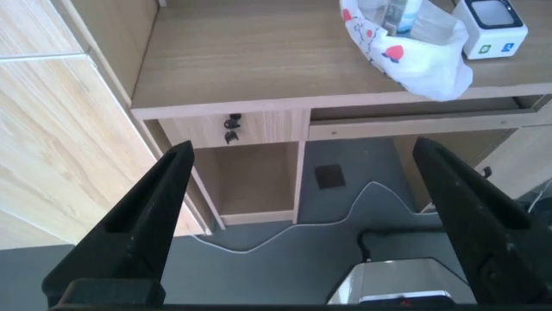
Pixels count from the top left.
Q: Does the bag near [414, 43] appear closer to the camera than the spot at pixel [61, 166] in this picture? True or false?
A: True
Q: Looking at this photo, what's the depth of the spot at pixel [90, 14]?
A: 401 mm
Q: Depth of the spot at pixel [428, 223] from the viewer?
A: 1113 mm
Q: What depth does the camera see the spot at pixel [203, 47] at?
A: 577 mm
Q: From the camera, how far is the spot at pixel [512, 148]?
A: 750 mm
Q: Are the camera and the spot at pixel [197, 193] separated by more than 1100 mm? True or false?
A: False
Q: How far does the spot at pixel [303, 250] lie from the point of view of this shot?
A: 1059 mm
